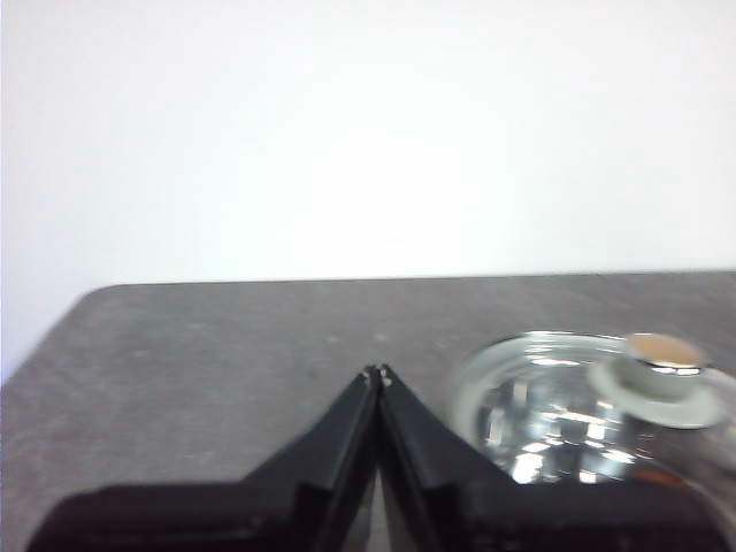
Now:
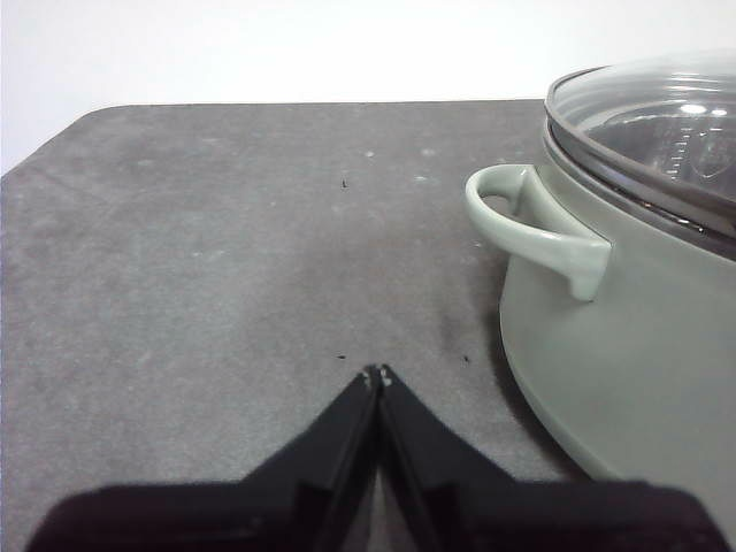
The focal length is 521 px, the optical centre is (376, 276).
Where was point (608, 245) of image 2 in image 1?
hidden
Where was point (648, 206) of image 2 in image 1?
hidden
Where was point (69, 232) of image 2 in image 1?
[76, 434]
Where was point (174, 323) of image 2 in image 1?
hidden
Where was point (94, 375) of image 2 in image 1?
out of view
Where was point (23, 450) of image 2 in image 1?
out of view
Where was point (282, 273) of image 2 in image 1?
hidden
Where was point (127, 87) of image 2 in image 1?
[120, 271]
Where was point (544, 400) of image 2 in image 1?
out of view
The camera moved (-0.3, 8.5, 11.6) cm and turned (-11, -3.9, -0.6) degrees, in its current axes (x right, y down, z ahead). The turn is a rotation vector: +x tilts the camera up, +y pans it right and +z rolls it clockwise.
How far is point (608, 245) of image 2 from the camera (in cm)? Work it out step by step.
Same point in image 1: hidden, so can't triangulate
Estimated depth ≈ 18.3 cm
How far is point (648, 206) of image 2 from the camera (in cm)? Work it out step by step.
Same point in image 1: hidden, so can't triangulate
Estimated depth ≈ 16.8 cm
